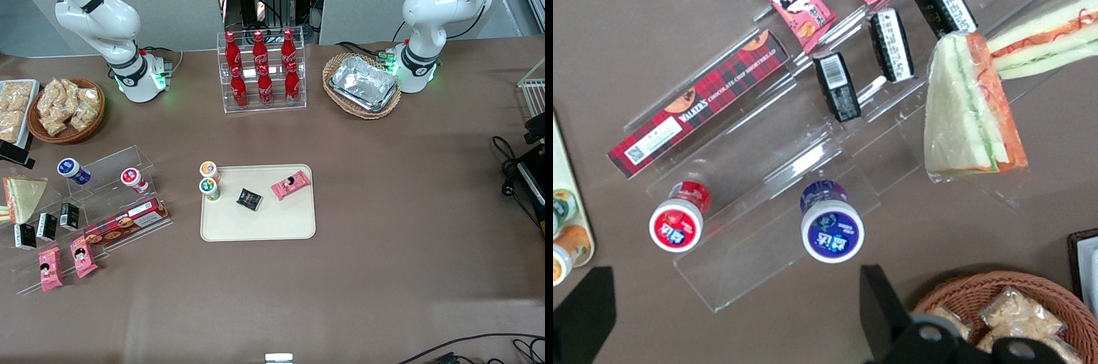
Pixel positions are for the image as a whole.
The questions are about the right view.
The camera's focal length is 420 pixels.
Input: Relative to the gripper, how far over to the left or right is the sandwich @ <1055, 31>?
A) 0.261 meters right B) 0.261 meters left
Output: A
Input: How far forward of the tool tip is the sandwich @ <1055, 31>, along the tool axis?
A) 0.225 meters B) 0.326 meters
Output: A
